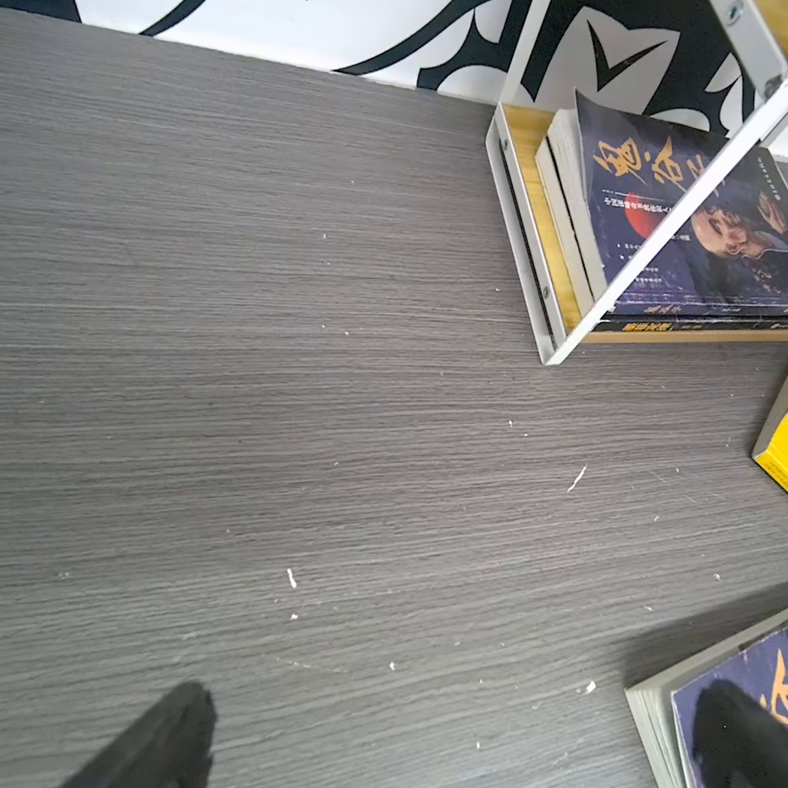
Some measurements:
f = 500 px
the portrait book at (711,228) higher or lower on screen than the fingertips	higher
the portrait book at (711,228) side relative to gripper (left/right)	right
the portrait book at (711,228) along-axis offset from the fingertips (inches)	13
